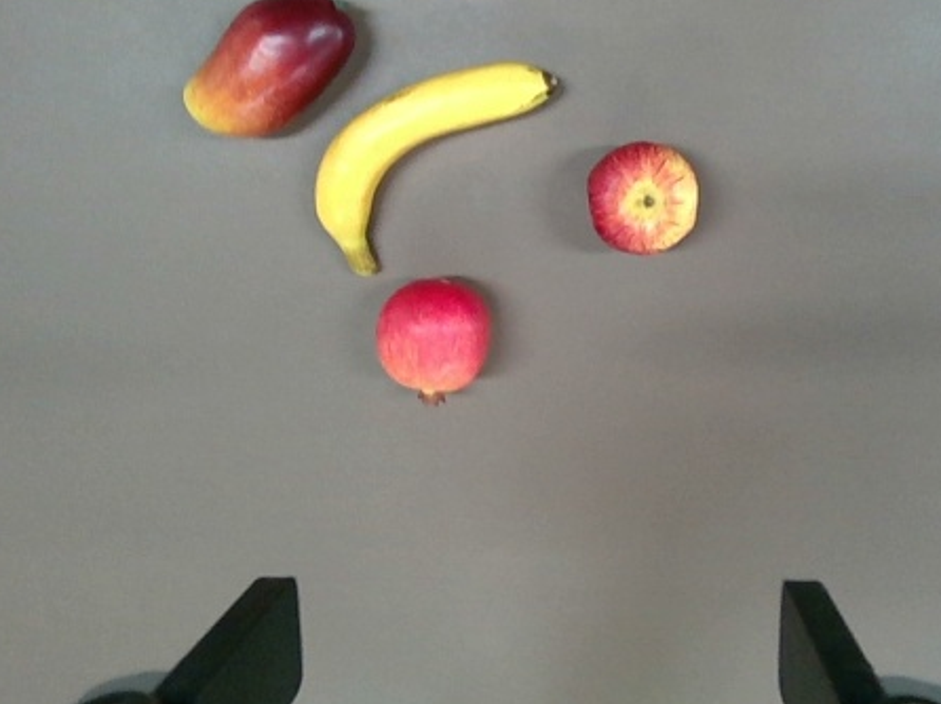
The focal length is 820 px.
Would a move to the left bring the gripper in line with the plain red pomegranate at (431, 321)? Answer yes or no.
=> yes
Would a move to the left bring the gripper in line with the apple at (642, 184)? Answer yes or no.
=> no
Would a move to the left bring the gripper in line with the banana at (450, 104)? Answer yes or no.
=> yes
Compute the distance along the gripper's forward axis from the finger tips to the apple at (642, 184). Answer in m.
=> 0.363 m along the approach axis.
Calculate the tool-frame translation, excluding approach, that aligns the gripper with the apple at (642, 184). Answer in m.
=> The gripper should go 0.042 m right and 0.113 m up.
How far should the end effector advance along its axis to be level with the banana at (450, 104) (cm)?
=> Roughly 38.3 cm ahead of the tips.
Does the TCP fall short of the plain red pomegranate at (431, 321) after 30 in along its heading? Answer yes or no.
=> no
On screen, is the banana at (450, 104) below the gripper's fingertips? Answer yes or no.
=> No.
